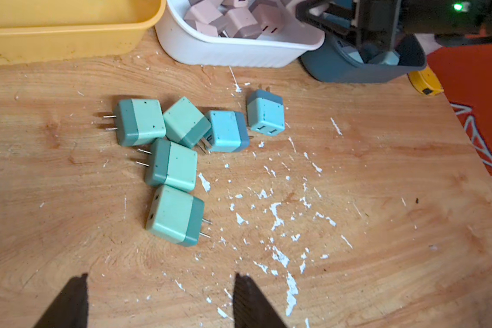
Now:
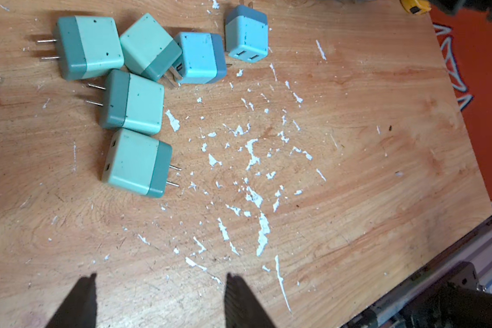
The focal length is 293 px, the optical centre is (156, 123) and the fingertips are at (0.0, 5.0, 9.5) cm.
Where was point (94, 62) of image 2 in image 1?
[143, 132]
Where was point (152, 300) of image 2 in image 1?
out of view
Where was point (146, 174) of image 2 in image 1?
[183, 224]
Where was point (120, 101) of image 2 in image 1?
[163, 162]
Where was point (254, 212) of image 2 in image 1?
[281, 271]
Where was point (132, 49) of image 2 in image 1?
[172, 123]
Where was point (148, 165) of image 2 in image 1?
[184, 216]
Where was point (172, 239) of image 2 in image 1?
[205, 289]
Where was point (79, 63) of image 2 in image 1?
[133, 133]
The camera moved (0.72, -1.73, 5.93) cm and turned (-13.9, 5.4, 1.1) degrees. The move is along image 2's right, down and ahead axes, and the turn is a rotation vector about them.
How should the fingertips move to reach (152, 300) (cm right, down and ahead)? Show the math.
Match in image 1: out of view, so can't triangulate
Depth by eye ≈ 23.0 cm
Right of the camera ≈ -0.3 cm
Down from the camera ≈ 13.0 cm
From the fingertips = (right, down, depth) - fingertips = (-0.3, 13.0, 23.0) - (0.0, 5.0, 9.5) = (-0.3, 8.0, 13.5) cm
If I closed now, would that point be between the fingertips? no
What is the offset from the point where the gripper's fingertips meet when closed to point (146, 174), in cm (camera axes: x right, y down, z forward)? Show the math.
Match in image 1: (183, 224)
Lens distortion: small, but non-square pixels can throw off triangulation
Depth by eye ≈ 22.0 cm
Right of the camera ≈ -0.8 cm
Down from the camera ≈ 3.6 cm
From the fingertips = (right, down, depth) - fingertips = (-0.8, 3.6, 22.0) - (0.0, 5.0, 9.5) = (-0.8, -1.4, 12.5) cm
If I closed now, would that point be between the fingertips? no
